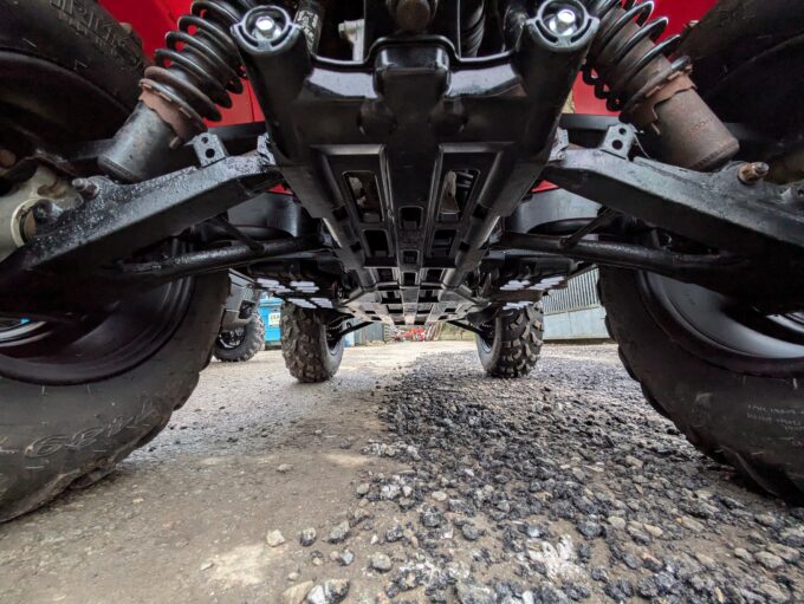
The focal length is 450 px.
Q1. If I'm looking through this camera, how far away is the front wheel at [310, 343]? (in centimetres) Digits only.
A1. 297

